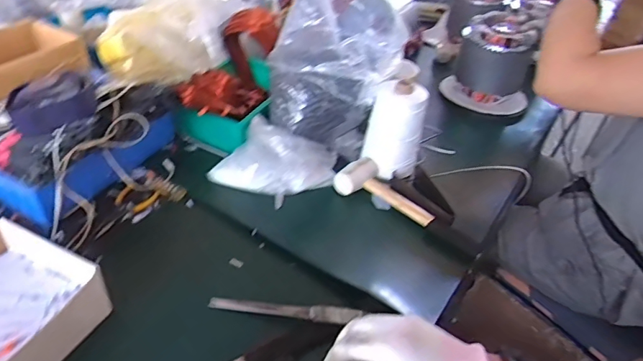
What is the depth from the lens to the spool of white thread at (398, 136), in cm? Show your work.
Edges: (398, 80), (379, 177)
Physical span across the view ≈ 17.1 cm
Apparent span = √((398 - 379)² + (177 - 80)²) = 99 px
Focal length ≈ 470 px
Distance = focal length · physical span / apparent span = 470 · 17.1 / 99 = 81.2 cm
